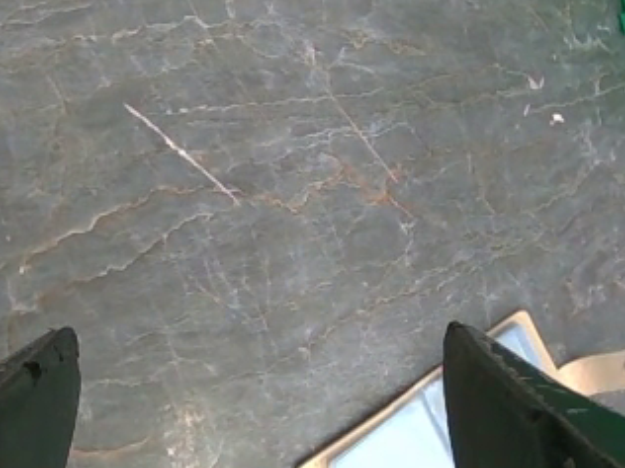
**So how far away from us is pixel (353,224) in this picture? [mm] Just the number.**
389

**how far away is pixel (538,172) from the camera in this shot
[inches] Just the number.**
17.7

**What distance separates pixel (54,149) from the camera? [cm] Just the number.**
32.9

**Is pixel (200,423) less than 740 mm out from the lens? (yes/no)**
yes

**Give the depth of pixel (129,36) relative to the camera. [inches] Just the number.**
13.9

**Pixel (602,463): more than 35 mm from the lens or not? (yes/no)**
yes

